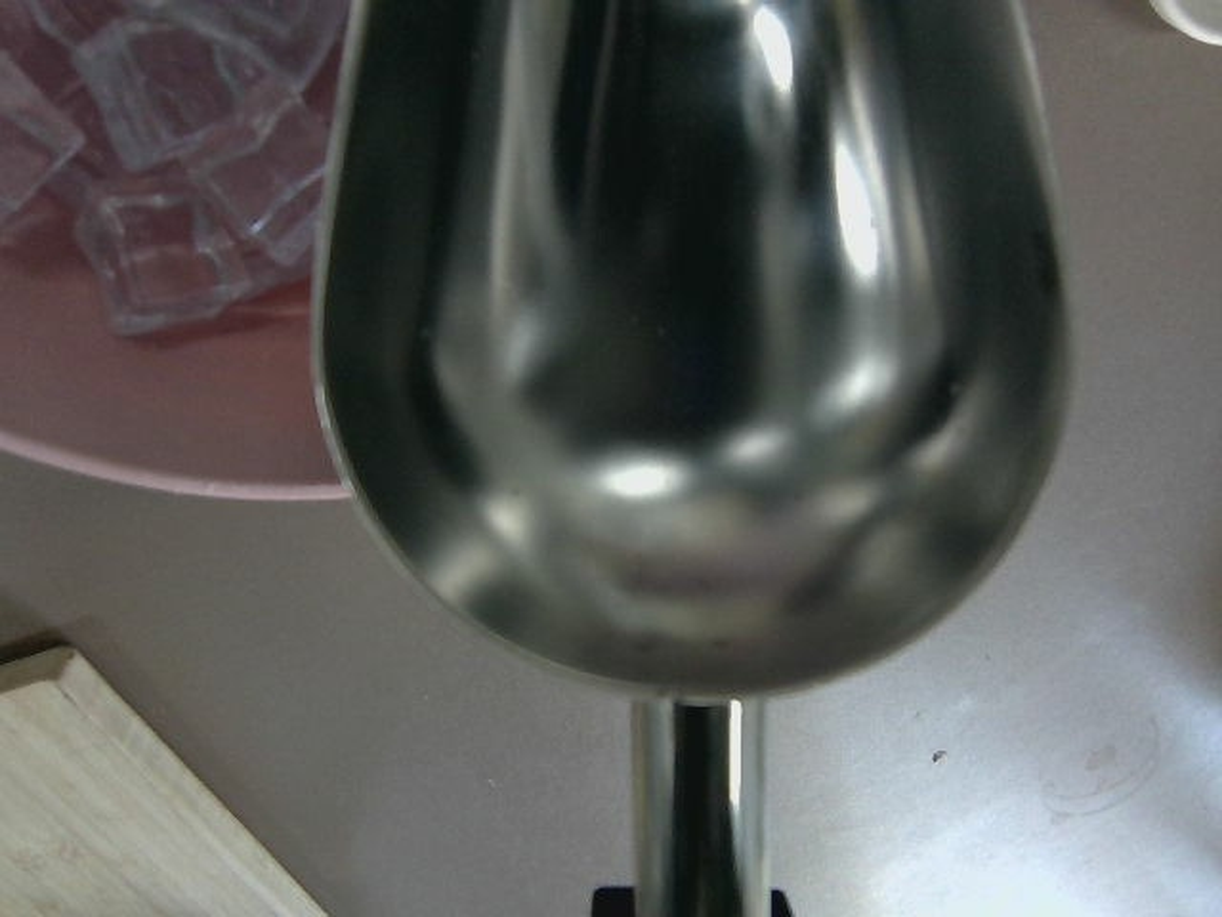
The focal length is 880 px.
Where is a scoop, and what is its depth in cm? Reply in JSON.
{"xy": [690, 316], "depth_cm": 13.5}
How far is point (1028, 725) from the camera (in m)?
0.388
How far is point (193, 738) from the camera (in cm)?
31.0
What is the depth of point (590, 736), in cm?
34.4
